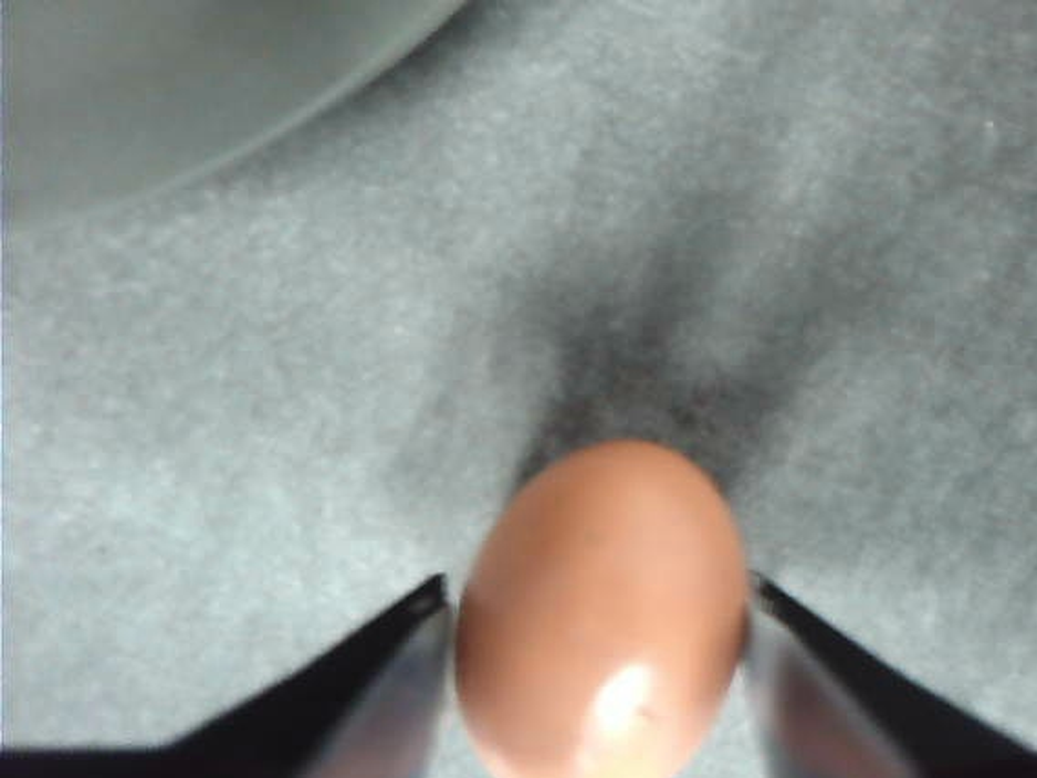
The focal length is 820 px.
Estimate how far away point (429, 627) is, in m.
0.113
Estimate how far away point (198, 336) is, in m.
0.144
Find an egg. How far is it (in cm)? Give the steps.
Position in the image: (603, 612)
Edge pixels: (471, 571), (729, 681)
Size in the image = sqrt((729 - 471)**2 + (681 - 571)**2) = 280 px
Actual size ~ 4.0 cm
Depth = focal length * actual size / size in the image = 820 * 4.0 / 280 = 11.7 cm
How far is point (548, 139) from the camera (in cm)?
13.2
